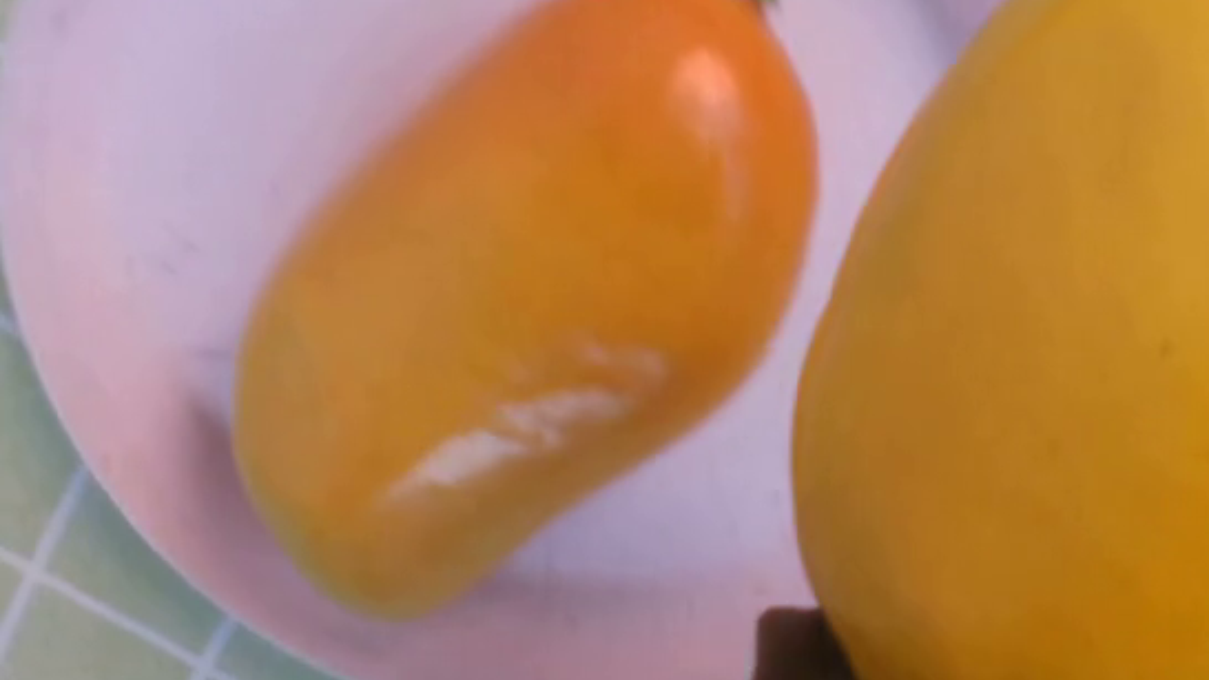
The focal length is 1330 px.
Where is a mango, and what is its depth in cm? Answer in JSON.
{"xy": [554, 273], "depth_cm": 18.7}
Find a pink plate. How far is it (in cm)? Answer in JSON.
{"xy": [218, 43], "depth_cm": 23.3}
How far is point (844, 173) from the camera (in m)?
0.228
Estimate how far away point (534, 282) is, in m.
0.188
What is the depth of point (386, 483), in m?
0.204
